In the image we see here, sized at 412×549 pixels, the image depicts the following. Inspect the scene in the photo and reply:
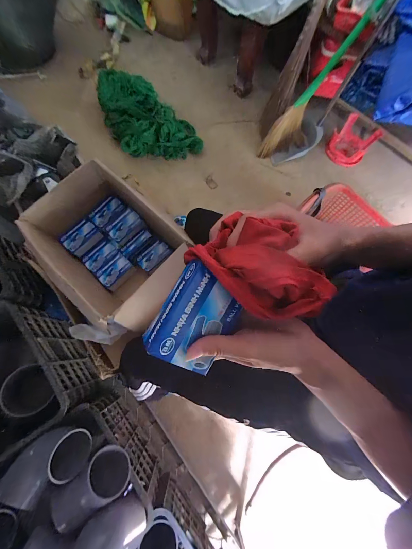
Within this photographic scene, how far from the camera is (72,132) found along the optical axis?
5.002ft

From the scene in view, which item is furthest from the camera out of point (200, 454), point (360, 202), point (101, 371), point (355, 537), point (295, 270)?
point (355, 537)

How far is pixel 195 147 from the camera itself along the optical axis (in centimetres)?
122.1

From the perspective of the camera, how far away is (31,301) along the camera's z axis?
70.3 cm

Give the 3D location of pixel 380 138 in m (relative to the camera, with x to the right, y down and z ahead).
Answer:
(0.931, -0.727, 1.174)

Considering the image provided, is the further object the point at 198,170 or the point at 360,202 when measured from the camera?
the point at 198,170

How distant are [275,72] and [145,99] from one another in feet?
2.562

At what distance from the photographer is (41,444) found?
0.520 metres

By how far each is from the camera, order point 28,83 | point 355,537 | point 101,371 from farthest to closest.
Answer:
point 28,83
point 355,537
point 101,371

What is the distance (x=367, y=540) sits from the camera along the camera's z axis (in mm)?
1014

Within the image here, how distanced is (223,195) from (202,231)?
26.91 inches

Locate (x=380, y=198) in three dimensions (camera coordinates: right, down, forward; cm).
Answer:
(98.0, -42.7, 123.4)

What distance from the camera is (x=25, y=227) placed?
0.522 metres

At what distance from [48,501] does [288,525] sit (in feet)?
3.464

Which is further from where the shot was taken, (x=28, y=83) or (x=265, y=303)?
(x=28, y=83)

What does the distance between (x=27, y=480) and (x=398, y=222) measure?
1782mm

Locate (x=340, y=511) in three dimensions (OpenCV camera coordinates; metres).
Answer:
(0.661, 1.166, 1.081)

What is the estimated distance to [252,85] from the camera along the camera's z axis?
1.314m

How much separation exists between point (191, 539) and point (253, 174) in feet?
4.612

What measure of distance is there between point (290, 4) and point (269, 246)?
4.574 feet

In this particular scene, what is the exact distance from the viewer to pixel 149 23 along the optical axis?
1399mm

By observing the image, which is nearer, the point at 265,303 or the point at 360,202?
the point at 265,303

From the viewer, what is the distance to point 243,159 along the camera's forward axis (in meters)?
1.237
